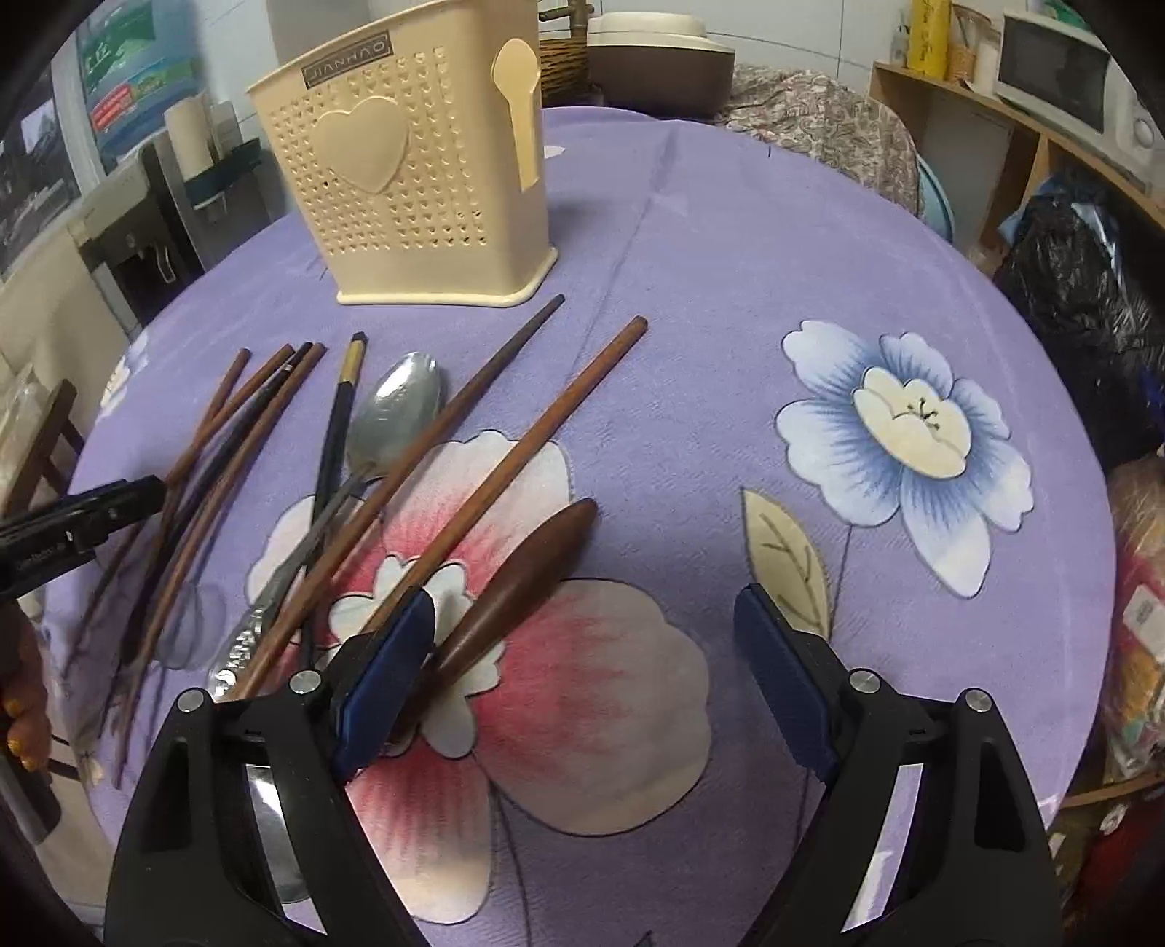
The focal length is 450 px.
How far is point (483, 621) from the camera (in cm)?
12.0
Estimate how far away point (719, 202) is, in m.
0.279
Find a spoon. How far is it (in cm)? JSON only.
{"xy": [402, 406], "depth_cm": 16.0}
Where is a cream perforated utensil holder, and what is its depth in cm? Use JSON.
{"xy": [406, 130], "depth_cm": 13.7}
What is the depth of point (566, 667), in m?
0.116
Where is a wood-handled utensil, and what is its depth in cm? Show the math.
Pixel: (547, 553)
Endpoints: (476, 600), (510, 631)
Size in the image = √((510 − 476)² + (631 − 600)²) = 46 px
Real size ≈ 1.3 cm
Distance from the camera = focal length × real size ÷ size in the image = 450 × 1.3 ÷ 46 = 12.7 cm
